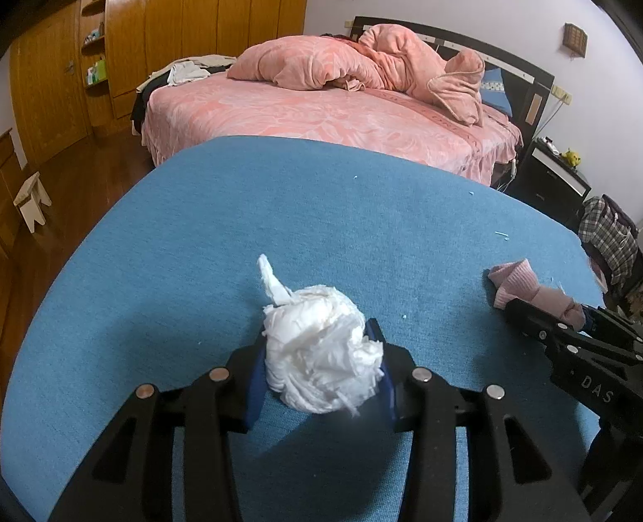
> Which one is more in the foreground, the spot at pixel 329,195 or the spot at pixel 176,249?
the spot at pixel 176,249
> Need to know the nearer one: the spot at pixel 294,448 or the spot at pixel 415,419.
the spot at pixel 415,419
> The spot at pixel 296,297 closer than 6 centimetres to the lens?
no
